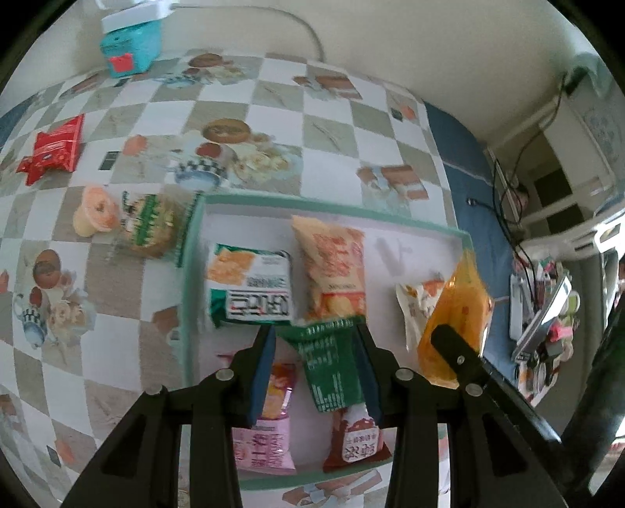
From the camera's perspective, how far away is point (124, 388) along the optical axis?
0.133m

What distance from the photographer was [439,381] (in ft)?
0.456

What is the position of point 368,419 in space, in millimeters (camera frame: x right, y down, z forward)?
(45, 119, 160)

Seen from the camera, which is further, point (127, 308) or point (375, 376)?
point (127, 308)

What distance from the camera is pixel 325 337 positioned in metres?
0.145

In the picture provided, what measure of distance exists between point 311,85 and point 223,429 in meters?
0.363

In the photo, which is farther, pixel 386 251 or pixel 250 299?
pixel 386 251

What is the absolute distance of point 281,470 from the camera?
130 mm

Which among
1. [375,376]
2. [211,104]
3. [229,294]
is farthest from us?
[211,104]

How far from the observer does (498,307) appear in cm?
28.2

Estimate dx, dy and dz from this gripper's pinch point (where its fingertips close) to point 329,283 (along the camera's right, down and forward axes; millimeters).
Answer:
(13, -25, 30)

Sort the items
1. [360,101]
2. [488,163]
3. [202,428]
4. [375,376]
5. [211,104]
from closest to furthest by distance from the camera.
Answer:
[202,428] → [375,376] → [211,104] → [360,101] → [488,163]

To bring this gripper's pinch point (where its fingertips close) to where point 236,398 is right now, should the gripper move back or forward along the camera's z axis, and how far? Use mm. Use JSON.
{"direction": "back", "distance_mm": 61}

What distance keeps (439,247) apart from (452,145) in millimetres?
231

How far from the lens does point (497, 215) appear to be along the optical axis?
0.334m

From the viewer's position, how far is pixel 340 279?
16.3 centimetres

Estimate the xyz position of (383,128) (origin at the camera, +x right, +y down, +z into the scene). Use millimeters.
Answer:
(99, -192, 279)

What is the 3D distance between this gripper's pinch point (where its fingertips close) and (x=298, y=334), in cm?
1.9

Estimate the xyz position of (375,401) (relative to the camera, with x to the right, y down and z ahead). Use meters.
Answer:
(0.022, 0.046, 0.072)

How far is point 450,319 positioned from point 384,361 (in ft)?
0.303

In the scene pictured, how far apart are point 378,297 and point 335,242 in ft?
0.256

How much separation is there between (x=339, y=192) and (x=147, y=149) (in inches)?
8.05

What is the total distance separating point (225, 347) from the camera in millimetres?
166

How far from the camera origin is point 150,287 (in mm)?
159

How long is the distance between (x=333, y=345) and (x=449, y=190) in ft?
0.931

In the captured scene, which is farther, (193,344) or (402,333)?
(402,333)

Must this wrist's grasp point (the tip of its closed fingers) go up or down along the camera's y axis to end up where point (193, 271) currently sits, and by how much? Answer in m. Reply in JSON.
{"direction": "up", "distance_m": 0.033}
